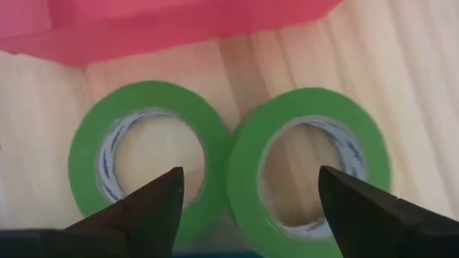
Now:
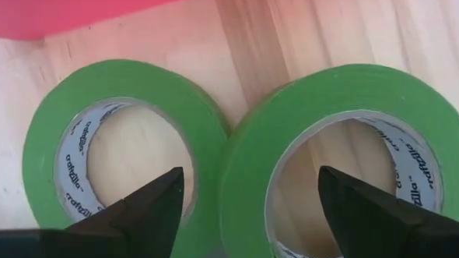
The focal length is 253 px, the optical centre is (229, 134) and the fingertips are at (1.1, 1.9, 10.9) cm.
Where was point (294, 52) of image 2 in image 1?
[272, 79]
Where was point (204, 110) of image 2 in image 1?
[214, 116]
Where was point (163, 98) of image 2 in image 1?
[185, 107]
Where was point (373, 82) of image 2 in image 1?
[322, 97]
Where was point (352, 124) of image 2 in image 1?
[310, 128]
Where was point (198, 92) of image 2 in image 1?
[208, 104]
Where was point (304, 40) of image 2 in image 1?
[278, 72]
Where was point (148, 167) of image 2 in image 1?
[162, 162]
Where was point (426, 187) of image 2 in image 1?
[360, 168]
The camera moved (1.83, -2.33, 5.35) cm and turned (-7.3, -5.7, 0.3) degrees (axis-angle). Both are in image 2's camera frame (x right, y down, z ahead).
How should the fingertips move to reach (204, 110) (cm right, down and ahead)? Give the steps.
Same point in image 1: (214, 116)
Lens distortion: small
With the camera's turn undone = (214, 116) rotated by (7.3, 5.7, -0.3) degrees = (239, 83)
Disparity in x = 239 - 204 = 35 px
Pixels from centre = 239 - 229 = 10 px
Depth = (focal length * move right - pixels from centre * move ahead) / disparity = (253 * 1.83 - 10 * 5.35) / 35 = (462.99 - 53.5) / 35 = 409.49 / 35 = 11.7 cm
Right of the camera = (x - centre x) * depth / focal length = (204 - 229) * 11.7 / 253 = -1.2 cm
Down from the camera = (y - centre y) * depth / focal length = (110 - 134) * 11.7 / 253 = -1.1 cm
From the fingertips = (right, down, depth) - fingertips = (-1.2, -1.1, 11.7) - (1.1, 1.9, 10.9) = (-2.3, -3.0, 0.8) cm
Would the fingertips close on that exact spot? no
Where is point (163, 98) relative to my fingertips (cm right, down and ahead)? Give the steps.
Same point in image 1: (185, 107)
Lens distortion: small
With the camera's turn undone = (185, 107) rotated by (7.3, 5.7, -0.3) degrees = (210, 74)
Disparity in x = 210 - 163 = 47 px
Pixels from centre = 210 - 229 = -19 px
Depth = (focal length * move right - pixels from centre * move ahead) / disparity = (253 * 1.83 - (-19) * 5.35) / 47 = (462.99 - (-101.65)) / 47 = 564.64 / 47 = 12.0 cm
Right of the camera = (x - centre x) * depth / focal length = (163 - 229) * 12.0 / 253 = -3.1 cm
Down from the camera = (y - centre y) * depth / focal length = (98 - 134) * 12.0 / 253 = -1.7 cm
From the fingertips = (right, down, depth) - fingertips = (-3.1, -1.7, 12.0) - (1.1, 1.9, 10.9) = (-4.2, -3.6, 1.1) cm
Would the fingertips close on that exact spot? no
